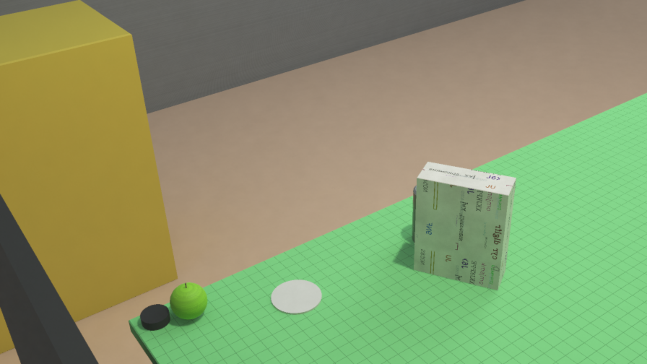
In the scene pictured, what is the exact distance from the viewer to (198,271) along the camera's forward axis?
8.090 ft

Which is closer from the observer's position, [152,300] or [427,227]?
[427,227]

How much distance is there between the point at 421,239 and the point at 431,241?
2.0cm

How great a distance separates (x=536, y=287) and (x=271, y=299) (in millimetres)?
489

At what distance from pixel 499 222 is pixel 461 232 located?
0.249 ft

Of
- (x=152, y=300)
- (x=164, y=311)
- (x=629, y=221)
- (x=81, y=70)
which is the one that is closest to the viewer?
(x=164, y=311)

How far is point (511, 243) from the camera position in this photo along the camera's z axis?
140.2cm

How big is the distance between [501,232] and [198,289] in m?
0.541

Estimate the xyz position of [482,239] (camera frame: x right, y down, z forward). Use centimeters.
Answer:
(28.2, 10.2, 124.1)

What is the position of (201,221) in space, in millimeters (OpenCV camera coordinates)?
(-479, 155, 2741)

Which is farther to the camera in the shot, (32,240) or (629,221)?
(32,240)

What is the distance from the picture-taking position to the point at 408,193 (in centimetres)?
285.2

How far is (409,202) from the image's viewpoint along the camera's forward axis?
1.548 metres

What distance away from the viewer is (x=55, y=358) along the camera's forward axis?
0.505 metres

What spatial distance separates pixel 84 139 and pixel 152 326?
97.0 cm

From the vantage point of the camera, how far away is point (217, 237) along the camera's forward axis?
264.3cm

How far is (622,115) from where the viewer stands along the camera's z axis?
1.870m

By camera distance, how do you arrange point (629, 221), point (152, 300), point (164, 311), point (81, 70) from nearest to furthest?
point (164, 311) → point (629, 221) → point (81, 70) → point (152, 300)

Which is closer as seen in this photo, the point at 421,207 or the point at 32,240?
the point at 421,207

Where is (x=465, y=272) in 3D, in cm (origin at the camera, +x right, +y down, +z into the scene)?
(26.3, 16.8, 129.2)

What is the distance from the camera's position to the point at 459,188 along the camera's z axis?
1.209 m

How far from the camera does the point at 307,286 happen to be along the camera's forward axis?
4.291ft

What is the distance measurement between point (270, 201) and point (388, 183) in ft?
1.642
